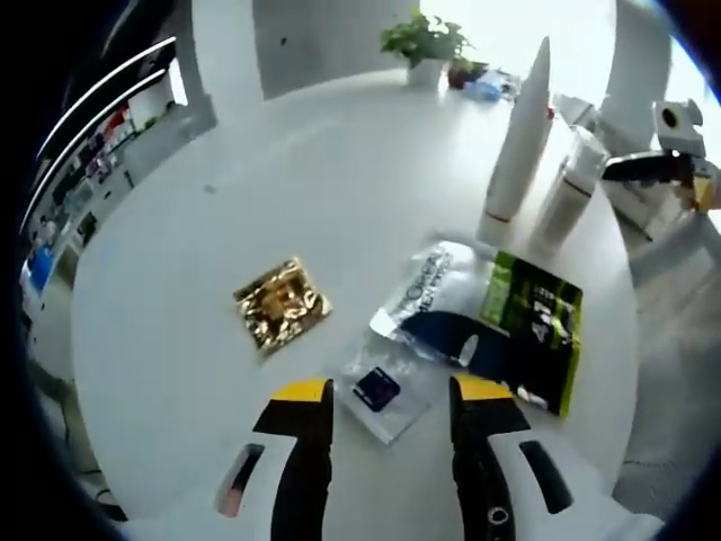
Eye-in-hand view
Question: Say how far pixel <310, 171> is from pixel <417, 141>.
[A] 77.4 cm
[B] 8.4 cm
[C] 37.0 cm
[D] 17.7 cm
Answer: [D]

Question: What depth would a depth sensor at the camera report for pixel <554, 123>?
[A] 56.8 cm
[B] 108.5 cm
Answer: [A]

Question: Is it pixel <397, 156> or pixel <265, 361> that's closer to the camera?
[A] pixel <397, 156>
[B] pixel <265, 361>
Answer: [B]

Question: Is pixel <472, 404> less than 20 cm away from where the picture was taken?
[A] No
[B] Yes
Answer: [B]

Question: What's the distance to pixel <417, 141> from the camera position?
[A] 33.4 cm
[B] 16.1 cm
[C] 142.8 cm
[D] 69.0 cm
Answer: [A]

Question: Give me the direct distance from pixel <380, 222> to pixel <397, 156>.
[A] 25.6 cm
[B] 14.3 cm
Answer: [B]

